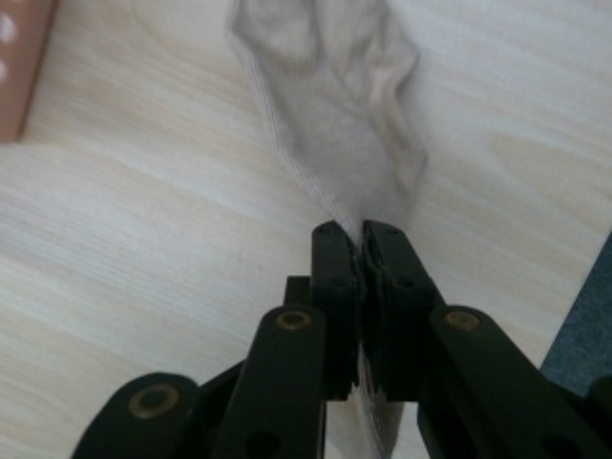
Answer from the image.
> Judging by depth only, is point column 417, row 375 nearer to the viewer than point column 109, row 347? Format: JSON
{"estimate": true}
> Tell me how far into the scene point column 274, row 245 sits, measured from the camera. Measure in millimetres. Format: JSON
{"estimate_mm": 172}
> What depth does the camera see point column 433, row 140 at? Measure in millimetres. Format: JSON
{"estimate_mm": 160}
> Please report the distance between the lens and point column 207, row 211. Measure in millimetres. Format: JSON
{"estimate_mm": 173}
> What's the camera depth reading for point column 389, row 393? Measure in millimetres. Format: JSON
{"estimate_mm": 81}
